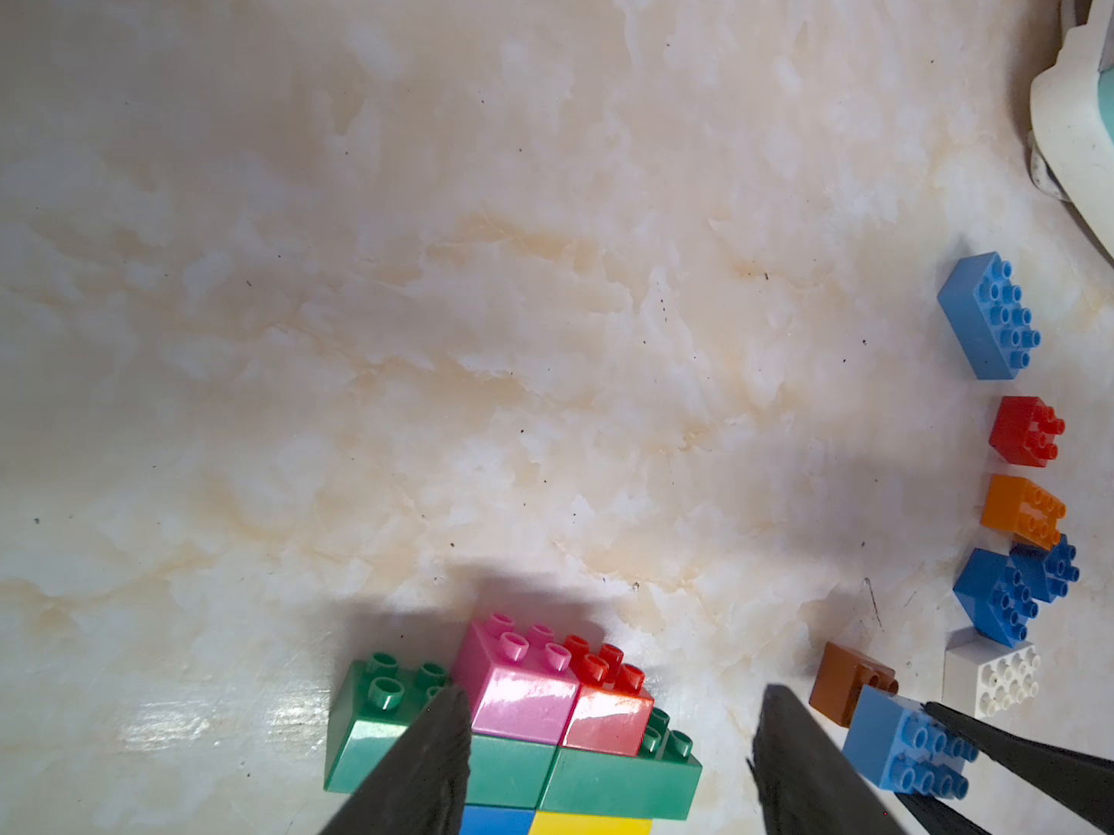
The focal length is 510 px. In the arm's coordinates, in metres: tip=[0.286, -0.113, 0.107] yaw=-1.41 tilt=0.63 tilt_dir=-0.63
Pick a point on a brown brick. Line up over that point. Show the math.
Brown brick: at (849, 681)
Going straight down, the gripper lands at: (483, 575)
Gap right in the picture ≈ 0.175 m
Gap up in the picture ≈ -0.071 m
Picture right, in the arm's axes = (cos(yaw), sin(yaw)) = (cos(-1.41), sin(-1.41)) = (0.160, -0.987)
Picture up, in the arm's axes = (-sin(yaw), cos(yaw)) = (0.987, 0.160)
Move = gap right · picture right + gap up · picture up = 0.175 · (0.160, -0.987) + (-0.071) · (0.987, 0.160) = (-0.042, -0.184) m
Goal = tip + move = (0.286, -0.113) + (-0.042, -0.184) = (0.244, -0.297) m
Distance to move = √((-0.042)² + (-0.184)²) = 0.189 m
Lined up already (within 0.02 m)? 0.189 ≥ 0.02, so no
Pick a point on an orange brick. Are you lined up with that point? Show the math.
Orange brick: at (1021, 509)
Going straight down, the gripper lands at: (483, 575)
Gap right in the picture ≈ 0.320 m
Gap up in the picture ≈ -0.004 m
Picture right, in the arm's axes = (cos(yaw), sin(yaw)) = (cos(-1.41), sin(-1.41)) = (0.160, -0.987)
Picture up, in the arm's axes = (-sin(yaw), cos(yaw)) = (0.987, 0.160)
Move = gap right · picture right + gap up · picture up = 0.320 · (0.160, -0.987) + (-0.004) · (0.987, 0.160) = (0.047, -0.316) m
Goal = tip + move = (0.286, -0.113) + (0.047, -0.316) = (0.333, -0.429) m
Distance to move = √(0.047² + (-0.316)²) = 0.319 m
Lined up (within 0.02 m)? 0.319 ≥ 0.02, so no
